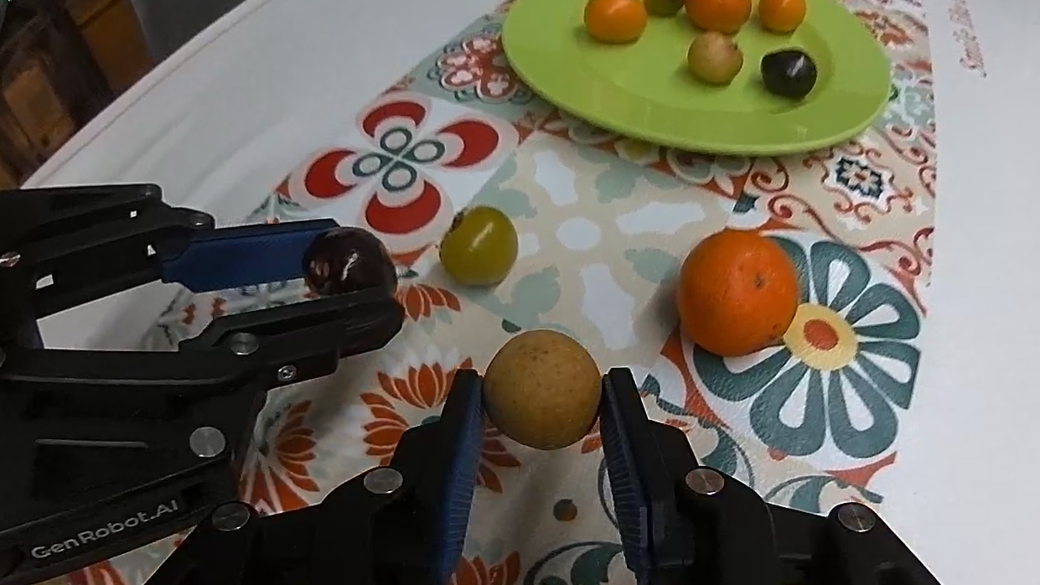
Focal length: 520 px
Question: Which of the tan round fruit at (544, 386) and the purple fruit at (349, 261) is at the front, depth-wise?
Answer: the tan round fruit

Question: Give me the width of the tan round fruit at (544, 386), please.
Answer: ~2.6 centimeters

